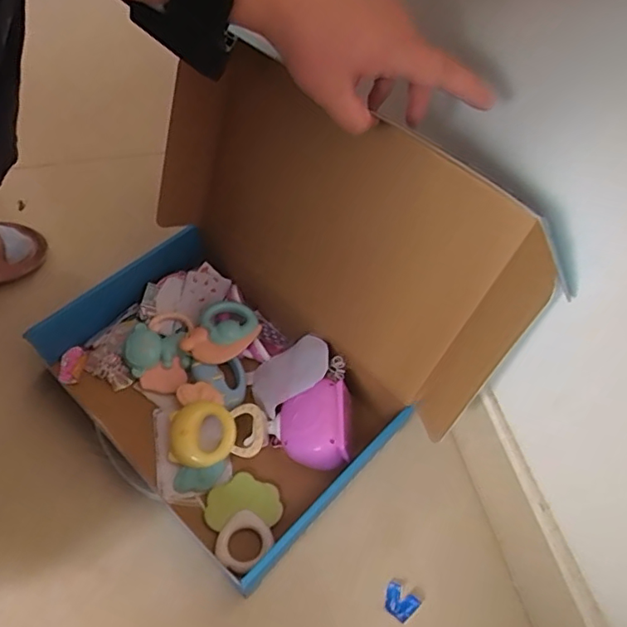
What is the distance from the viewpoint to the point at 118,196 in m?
0.80

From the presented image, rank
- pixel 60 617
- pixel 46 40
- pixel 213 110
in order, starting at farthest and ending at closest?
pixel 46 40
pixel 213 110
pixel 60 617

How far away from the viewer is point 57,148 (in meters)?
0.79

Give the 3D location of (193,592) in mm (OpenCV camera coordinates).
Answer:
(-112, 260, 500)

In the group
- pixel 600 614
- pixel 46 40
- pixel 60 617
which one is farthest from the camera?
pixel 46 40

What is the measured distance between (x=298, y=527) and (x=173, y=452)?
14.9cm

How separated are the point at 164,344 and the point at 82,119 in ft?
1.29

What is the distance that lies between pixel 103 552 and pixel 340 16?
1.623 feet

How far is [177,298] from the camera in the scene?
63.7 centimetres

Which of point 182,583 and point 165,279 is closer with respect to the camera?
point 182,583

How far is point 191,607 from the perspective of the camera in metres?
0.49

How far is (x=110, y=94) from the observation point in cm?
75.3

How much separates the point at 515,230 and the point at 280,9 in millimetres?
224

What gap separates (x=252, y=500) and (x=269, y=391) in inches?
4.36

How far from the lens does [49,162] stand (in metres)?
0.79

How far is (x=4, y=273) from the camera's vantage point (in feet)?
2.10

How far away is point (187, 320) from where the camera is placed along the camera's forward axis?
62.6 cm

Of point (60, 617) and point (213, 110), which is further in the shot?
point (213, 110)

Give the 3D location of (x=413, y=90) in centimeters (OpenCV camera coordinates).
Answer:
(7.0, -15.7, 37.8)

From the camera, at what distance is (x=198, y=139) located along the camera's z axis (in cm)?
60.8

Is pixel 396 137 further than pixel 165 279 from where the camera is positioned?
No

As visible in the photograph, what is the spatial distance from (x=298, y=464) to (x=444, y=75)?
1.268 feet

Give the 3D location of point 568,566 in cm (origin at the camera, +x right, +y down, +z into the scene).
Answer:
(20.5, 20.3, 43.3)
